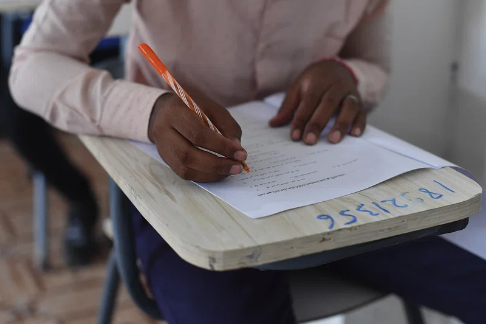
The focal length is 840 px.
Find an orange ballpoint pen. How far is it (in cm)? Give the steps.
Location: (178, 89)
Edge pixels: (140, 44), (248, 172)
Size in the image = √((248 − 140)² + (172 − 44)²) = 167 px
Physical size ≈ 13.7 cm
Distance from the camera = focal length × physical size ÷ size in the image = 840 × 13.7 ÷ 167 = 68.9 cm
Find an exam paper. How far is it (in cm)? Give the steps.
Location: (297, 167)
Edge pixels: (134, 143), (426, 167)
Size in the image = √((426 − 134)² + (167 − 143)²) = 293 px
Physical size ≈ 24.6 cm
Distance from the camera = focal length × physical size ÷ size in the image = 840 × 24.6 ÷ 293 = 70.5 cm
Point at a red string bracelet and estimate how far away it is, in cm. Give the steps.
Location: (344, 65)
Edge pixels: (327, 56), (357, 78)
Size in the image = √((357 − 327)² + (78 − 56)²) = 37 px
Physical size ≈ 3.8 cm
Distance from the camera = focal length × physical size ÷ size in the image = 840 × 3.8 ÷ 37 = 86.3 cm
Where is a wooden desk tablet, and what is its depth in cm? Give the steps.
Location: (283, 230)
Edge pixels: (122, 190), (471, 214)
Size in the image = √((471 − 122)² + (214 − 190)²) = 350 px
Physical size ≈ 26.4 cm
Distance from the camera = focal length × physical size ÷ size in the image = 840 × 26.4 ÷ 350 = 63.4 cm
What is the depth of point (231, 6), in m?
0.88
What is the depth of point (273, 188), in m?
0.68
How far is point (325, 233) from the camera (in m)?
0.61
